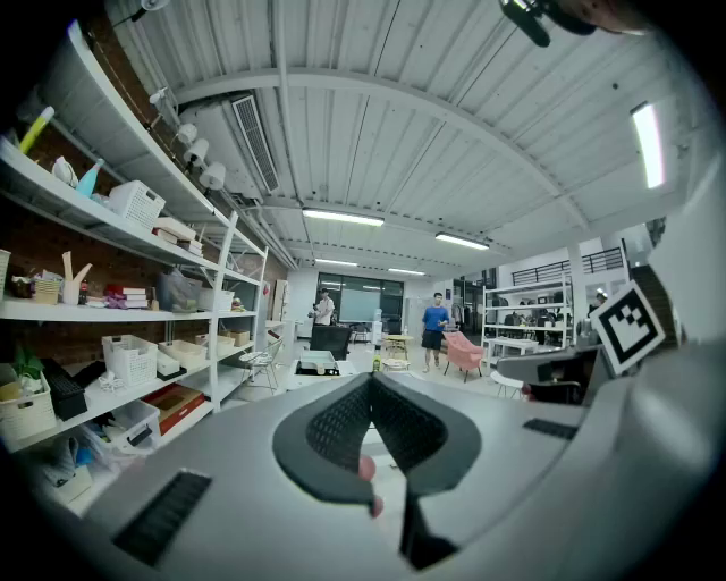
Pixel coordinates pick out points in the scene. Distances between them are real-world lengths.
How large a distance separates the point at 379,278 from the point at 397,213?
106.40 inches

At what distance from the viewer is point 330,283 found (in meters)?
5.17

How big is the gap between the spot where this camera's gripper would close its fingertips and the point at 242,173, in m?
2.44

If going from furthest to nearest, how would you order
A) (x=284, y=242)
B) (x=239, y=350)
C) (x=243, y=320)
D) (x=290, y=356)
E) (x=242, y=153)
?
(x=284, y=242) → (x=290, y=356) → (x=243, y=320) → (x=239, y=350) → (x=242, y=153)

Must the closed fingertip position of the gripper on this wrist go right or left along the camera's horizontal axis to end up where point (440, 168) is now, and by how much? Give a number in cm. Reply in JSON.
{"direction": "right", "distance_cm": 91.2}

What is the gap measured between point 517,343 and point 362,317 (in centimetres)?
397.6

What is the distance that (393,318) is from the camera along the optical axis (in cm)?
526.7

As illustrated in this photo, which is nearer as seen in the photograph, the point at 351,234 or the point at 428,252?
the point at 351,234

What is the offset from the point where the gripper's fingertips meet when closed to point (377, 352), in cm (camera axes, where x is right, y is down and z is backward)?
(5.6, 29.6, -82.0)

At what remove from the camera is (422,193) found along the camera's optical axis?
2269 mm

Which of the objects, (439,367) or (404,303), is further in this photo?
(404,303)

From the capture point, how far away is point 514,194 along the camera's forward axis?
1829 millimetres

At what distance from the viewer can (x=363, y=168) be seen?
1.92 m

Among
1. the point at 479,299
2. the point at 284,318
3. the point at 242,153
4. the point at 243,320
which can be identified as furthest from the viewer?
the point at 479,299

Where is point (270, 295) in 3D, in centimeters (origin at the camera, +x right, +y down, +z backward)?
(-267.5, 15.5, -446.9)

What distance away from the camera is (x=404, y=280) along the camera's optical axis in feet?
18.02

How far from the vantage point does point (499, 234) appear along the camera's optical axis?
2.94 metres

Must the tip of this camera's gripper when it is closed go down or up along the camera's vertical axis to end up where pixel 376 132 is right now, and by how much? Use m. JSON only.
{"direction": "up", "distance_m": 1.671}

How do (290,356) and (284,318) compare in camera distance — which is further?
(284,318)

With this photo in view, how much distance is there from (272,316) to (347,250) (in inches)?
113.04

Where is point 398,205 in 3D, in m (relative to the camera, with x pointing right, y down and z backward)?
(0.541, -1.386, -2.636)

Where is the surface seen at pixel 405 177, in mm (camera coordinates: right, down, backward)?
(513, -1457, -1963)

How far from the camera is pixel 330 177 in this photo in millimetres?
2109

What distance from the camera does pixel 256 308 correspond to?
2224 mm

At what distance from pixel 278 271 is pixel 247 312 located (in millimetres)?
3360

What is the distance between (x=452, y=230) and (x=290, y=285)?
470.9 centimetres

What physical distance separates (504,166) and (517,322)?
327.1 cm
